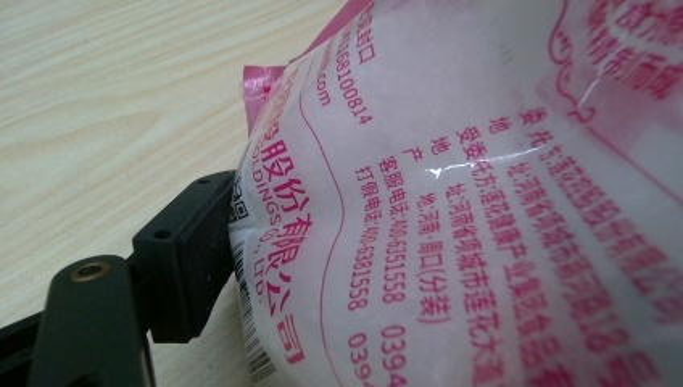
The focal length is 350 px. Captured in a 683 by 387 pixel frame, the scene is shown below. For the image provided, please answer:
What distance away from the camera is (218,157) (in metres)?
0.134

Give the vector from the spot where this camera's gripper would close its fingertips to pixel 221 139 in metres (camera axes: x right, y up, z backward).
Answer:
(-0.057, 0.023, -0.027)

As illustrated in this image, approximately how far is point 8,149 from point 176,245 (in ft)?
0.373

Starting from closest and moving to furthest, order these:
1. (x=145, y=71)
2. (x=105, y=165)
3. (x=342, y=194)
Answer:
(x=342, y=194)
(x=105, y=165)
(x=145, y=71)

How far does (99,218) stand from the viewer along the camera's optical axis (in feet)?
0.384

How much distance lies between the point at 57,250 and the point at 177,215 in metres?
0.067

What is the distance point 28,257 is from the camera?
0.108m

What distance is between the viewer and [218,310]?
10.4 centimetres

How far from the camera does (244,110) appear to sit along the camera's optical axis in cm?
14.8

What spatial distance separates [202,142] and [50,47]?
0.096 m

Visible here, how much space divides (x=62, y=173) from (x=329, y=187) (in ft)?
0.360

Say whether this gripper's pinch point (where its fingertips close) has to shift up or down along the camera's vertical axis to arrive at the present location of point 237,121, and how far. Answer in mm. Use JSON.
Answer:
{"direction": "up", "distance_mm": 32}

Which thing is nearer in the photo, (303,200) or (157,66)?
(303,200)

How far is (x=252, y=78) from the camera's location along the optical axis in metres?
0.157

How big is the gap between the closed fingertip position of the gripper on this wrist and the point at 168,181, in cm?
7.5

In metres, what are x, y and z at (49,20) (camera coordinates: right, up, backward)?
(-0.144, 0.085, -0.171)

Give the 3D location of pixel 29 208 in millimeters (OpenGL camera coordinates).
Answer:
(-105, -5, -117)

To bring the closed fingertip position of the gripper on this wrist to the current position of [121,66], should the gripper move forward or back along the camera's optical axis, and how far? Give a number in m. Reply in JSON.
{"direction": "forward", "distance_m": 0.045}

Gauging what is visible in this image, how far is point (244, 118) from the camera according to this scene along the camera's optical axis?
0.478 ft

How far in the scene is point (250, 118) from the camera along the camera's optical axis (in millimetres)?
145

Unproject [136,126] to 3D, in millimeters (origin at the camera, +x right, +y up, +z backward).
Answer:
(-82, 27, -139)

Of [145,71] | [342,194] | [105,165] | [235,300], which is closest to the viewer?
[342,194]

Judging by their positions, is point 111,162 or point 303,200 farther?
point 111,162

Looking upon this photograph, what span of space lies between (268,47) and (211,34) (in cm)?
3.0

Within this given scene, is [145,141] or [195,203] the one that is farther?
[145,141]

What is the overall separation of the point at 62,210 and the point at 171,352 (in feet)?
0.211

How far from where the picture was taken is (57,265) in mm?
108
